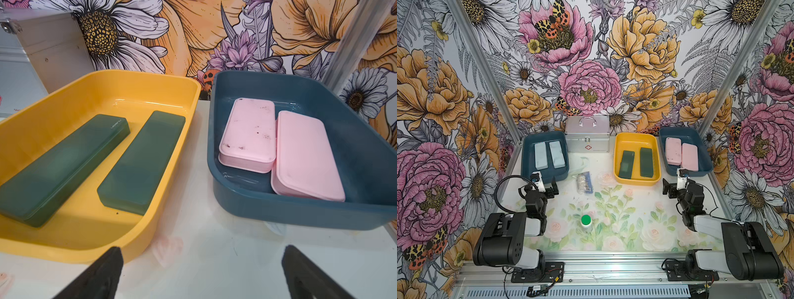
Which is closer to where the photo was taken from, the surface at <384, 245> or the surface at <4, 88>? The surface at <384, 245>.
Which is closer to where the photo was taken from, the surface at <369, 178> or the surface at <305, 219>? The surface at <305, 219>.
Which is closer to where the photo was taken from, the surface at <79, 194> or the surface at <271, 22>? The surface at <79, 194>.
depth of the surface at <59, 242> Roughly 7.4 inches.
